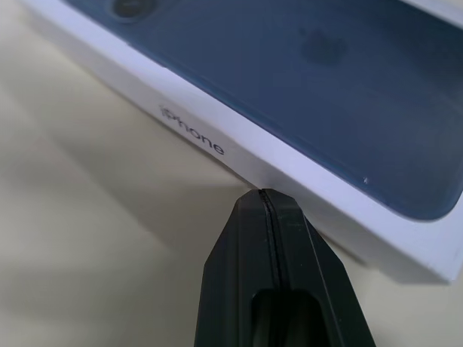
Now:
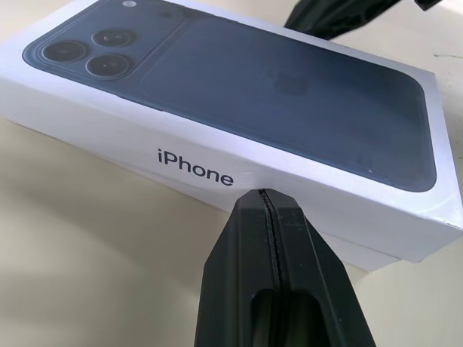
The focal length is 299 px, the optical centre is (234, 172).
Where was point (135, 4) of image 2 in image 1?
out of view
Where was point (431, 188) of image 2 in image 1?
moved
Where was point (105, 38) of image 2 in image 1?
out of view
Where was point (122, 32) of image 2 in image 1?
out of view
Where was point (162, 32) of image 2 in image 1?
out of view
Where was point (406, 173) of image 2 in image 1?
moved
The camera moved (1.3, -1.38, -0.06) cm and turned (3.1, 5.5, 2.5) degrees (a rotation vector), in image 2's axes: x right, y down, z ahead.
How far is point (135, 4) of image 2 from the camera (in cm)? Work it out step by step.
In image 1: out of view, so can't triangulate
Depth ≈ 13.5 cm
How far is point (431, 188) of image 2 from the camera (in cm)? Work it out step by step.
In image 1: it moved, so can't triangulate
Depth ≈ 9.2 cm
